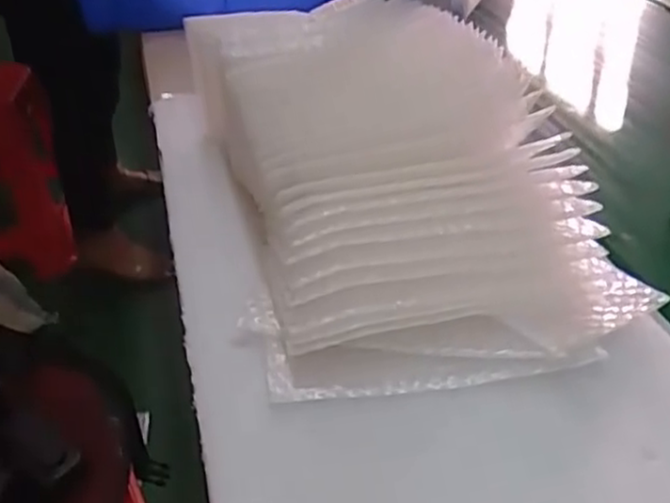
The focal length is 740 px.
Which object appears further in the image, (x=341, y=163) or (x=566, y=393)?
(x=341, y=163)

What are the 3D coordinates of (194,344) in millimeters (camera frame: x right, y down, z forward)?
(-99, 65, 515)

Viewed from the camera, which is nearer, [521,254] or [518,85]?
[521,254]

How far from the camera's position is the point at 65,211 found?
181.3cm

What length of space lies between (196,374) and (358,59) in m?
0.291

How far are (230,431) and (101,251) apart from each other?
145.7 centimetres

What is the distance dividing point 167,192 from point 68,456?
252 millimetres

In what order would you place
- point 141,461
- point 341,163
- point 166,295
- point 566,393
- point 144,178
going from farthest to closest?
point 144,178
point 166,295
point 141,461
point 341,163
point 566,393

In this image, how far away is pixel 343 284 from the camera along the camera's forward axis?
470 mm

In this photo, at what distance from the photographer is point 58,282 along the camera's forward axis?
5.619 ft

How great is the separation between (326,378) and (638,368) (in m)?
0.194

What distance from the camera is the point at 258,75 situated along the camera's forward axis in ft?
1.956

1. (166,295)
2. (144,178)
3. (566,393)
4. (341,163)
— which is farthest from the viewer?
(144,178)

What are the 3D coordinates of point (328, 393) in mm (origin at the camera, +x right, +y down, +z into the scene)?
(-4, 89, 470)

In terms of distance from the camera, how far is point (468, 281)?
483 millimetres

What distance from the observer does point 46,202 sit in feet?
5.909

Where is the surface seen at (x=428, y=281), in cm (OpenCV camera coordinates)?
(6.0, 1.9, 47.8)

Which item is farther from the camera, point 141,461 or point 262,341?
point 141,461

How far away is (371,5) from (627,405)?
440mm

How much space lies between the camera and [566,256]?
50.1 centimetres

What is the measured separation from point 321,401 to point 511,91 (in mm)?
262

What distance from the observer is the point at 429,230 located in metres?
0.490

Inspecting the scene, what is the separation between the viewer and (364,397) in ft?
1.542
